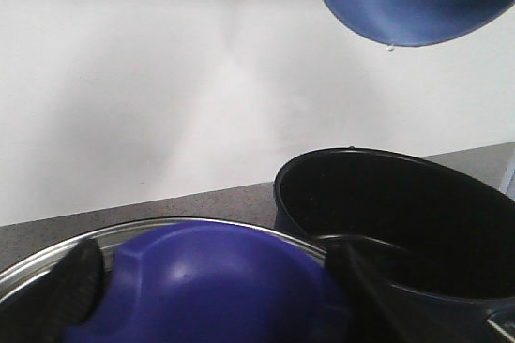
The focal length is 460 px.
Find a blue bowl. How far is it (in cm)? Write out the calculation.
Location: (213, 305)
Opposite edges: (100, 304), (345, 304)
Apparent size = 345 - 100 = 245 px
Physical size ≈ 4.7 cm
Distance = focal length · physical size / apparent size = 460 · 4.7 / 245 = 8.8 cm
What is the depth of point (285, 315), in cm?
9.6
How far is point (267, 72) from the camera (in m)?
0.53
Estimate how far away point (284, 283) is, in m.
0.10
